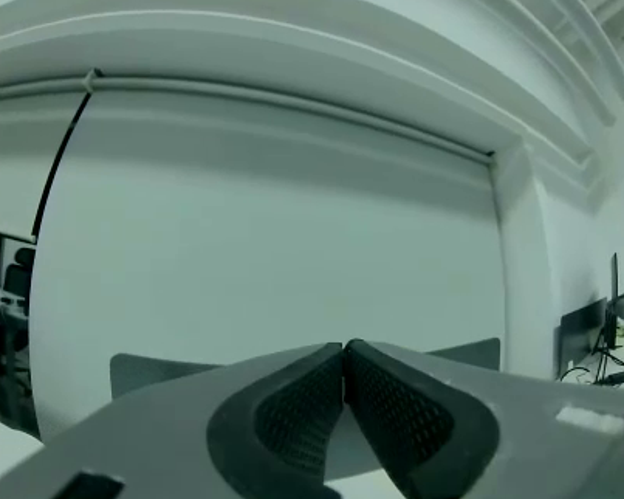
| the spot at <178, 222> or the spot at <421, 117> in front | spot at <178, 222> |
| closest to lens, the spot at <347, 147> or the spot at <214, 223> | spot at <214, 223> |
| the spot at <429, 315> camera distance (inches) | 28.5 |
| the spot at <260, 87> camera depth (inches) | 28.1 |
| the spot at <202, 267> range from camera (inches) | 24.3 |
